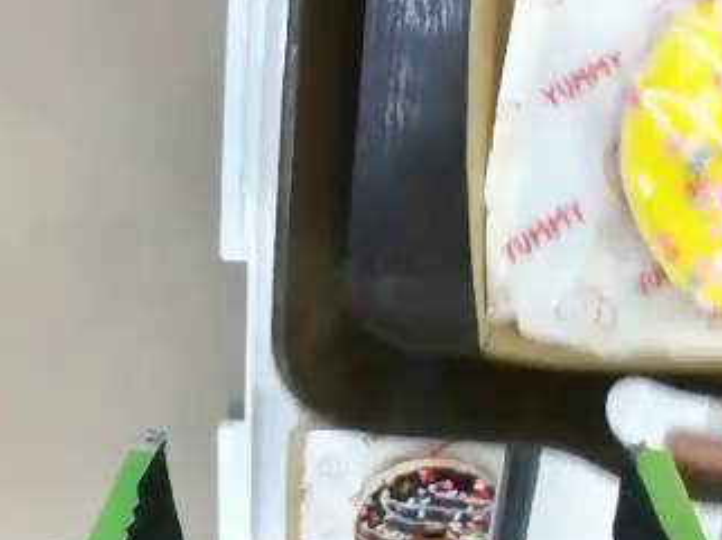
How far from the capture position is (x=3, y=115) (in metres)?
0.446

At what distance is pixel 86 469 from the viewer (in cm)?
50.4

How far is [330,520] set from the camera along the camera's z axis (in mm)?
482

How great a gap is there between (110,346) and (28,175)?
0.114 metres

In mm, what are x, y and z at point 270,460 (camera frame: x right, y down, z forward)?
(-54, 114, 482)

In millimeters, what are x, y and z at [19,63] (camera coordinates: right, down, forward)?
(-198, -119, 437)

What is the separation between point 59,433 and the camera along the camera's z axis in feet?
1.632

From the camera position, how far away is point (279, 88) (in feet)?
1.421

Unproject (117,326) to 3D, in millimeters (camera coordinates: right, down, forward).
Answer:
(-146, 34, 477)

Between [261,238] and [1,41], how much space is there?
7.62 inches

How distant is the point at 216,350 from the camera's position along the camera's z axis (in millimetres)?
479

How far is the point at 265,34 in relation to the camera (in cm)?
41.1

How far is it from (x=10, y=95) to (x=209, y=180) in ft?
0.431

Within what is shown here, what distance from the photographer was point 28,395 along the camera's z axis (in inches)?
19.36

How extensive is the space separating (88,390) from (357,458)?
0.172 meters

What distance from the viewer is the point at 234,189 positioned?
42.7 cm
